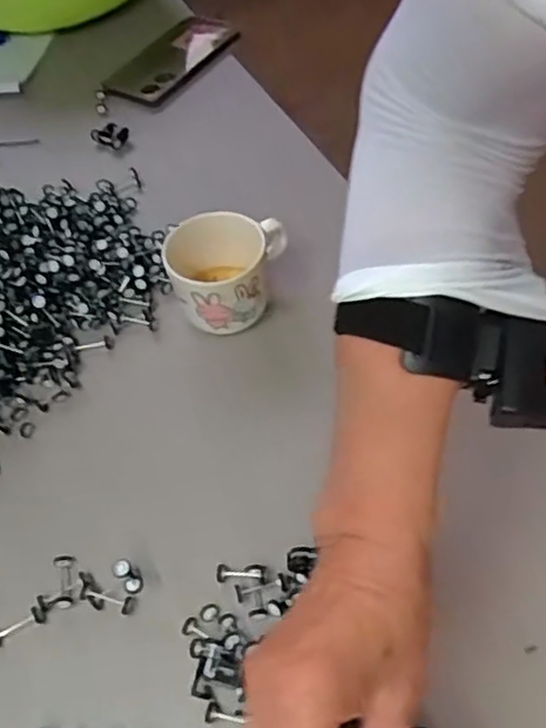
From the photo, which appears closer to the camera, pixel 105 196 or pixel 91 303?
pixel 91 303

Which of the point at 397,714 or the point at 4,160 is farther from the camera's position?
the point at 4,160

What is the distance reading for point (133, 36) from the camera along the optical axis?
30.70 inches

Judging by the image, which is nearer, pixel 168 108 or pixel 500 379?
pixel 500 379

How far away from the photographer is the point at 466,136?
0.296 m

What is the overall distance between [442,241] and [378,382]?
6.7cm

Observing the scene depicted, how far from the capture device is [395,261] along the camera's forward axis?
0.307m

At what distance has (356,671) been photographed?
271 millimetres

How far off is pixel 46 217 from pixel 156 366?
0.491 ft

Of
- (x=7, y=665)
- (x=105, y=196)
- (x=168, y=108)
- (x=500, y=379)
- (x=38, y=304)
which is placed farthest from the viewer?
(x=168, y=108)

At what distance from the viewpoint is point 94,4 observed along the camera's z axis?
882 millimetres

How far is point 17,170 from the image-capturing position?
2.227ft

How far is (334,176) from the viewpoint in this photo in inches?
25.28

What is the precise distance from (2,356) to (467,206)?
0.350 meters

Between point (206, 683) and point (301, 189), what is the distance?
0.433 m

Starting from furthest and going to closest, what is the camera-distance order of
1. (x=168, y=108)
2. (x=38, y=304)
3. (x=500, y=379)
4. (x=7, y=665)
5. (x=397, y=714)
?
(x=168, y=108) → (x=38, y=304) → (x=7, y=665) → (x=500, y=379) → (x=397, y=714)

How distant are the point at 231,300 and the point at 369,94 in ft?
0.727

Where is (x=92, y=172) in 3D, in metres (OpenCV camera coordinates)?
(-0.174, -0.186, 0.687)

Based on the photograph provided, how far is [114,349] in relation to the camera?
541 millimetres

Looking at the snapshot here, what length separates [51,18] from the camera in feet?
2.901

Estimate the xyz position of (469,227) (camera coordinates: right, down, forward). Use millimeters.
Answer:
(87, -61, 311)

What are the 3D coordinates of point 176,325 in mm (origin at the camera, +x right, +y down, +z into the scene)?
(-74, -30, 551)

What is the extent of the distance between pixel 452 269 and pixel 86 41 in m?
0.637
